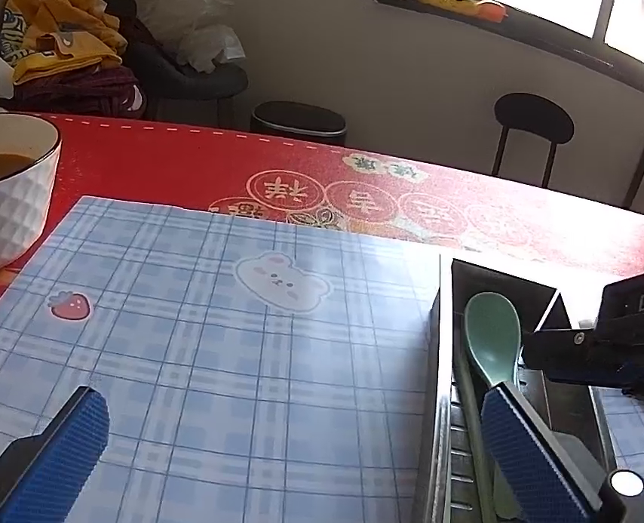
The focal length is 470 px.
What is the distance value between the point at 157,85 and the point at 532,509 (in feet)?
3.060

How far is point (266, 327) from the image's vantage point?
26.8cm

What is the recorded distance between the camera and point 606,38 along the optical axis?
1228 millimetres

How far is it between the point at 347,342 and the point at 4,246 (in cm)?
22.3

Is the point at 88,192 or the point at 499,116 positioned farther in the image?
the point at 499,116

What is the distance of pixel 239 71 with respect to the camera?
1.020 metres

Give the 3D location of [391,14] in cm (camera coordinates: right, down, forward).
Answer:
(19.0, -64.0, 108.3)

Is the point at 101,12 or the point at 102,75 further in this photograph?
the point at 101,12

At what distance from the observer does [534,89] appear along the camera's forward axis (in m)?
1.189

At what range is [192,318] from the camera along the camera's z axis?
26.3 cm

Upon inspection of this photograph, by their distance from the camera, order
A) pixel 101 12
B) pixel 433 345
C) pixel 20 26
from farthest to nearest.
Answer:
pixel 101 12
pixel 20 26
pixel 433 345

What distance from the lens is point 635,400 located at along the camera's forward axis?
264 millimetres

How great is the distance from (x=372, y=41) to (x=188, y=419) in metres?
1.135

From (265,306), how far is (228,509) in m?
0.137

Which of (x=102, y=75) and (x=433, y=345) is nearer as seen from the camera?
(x=433, y=345)

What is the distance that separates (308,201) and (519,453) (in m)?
0.347

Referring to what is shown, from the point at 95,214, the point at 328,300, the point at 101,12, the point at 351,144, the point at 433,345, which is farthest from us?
the point at 351,144

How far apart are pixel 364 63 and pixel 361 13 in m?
0.134

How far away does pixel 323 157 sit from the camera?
51.2 centimetres

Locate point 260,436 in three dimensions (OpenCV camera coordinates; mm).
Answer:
(-28, 82, 205)

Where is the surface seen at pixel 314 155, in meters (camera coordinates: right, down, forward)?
(-0.007, -0.118, 0.512)

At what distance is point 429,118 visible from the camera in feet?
4.033

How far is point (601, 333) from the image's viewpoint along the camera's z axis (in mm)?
146
